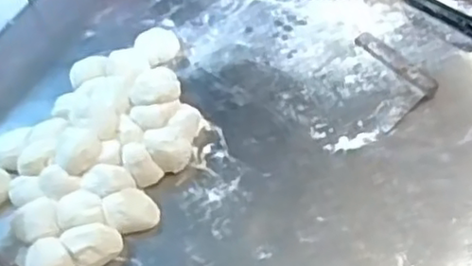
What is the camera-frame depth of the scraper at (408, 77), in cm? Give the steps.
Edge pixels: (356, 37), (415, 109)
Physical size parallel to the image plane ≈ 12.6 cm
Apparent size = √((415 - 356)² + (109 - 37)²) = 93 px
Focal length ≈ 660 px
Distance from the camera = focal length × physical size / apparent size = 660 × 12.6 / 93 = 89.4 cm
